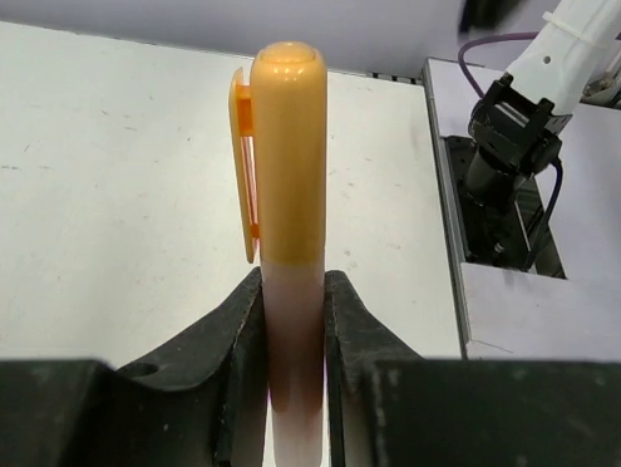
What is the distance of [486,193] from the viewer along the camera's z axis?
547 millimetres

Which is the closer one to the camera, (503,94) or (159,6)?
(503,94)

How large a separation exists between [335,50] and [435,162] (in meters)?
0.261

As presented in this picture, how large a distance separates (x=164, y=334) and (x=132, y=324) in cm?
3.0

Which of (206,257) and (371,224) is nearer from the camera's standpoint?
(206,257)

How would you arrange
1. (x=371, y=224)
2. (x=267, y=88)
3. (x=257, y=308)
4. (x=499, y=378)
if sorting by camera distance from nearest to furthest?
(x=499, y=378) < (x=267, y=88) < (x=257, y=308) < (x=371, y=224)

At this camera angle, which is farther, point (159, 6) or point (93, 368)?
point (159, 6)

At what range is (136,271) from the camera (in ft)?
1.488

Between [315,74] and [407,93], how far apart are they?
0.654m

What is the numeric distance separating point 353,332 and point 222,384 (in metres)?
0.036

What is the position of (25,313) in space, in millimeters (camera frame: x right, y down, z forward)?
(-238, 67, 414)

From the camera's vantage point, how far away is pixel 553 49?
0.429 metres

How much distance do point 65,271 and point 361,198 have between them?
30.6 centimetres

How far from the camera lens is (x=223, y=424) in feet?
0.222

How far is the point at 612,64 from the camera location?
73.2 cm

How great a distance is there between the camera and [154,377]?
71 millimetres

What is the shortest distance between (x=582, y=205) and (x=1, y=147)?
26.73 inches

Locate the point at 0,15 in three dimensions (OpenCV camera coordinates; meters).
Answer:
(-0.466, -0.327, 0.734)

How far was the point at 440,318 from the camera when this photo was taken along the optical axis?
1.522 feet

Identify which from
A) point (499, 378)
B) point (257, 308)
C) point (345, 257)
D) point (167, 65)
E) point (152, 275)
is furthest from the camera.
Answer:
point (167, 65)

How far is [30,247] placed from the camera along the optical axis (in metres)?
0.455

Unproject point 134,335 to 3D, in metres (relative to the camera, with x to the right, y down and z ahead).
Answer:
(-0.147, 0.085, 0.414)

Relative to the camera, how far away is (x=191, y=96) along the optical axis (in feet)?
2.073
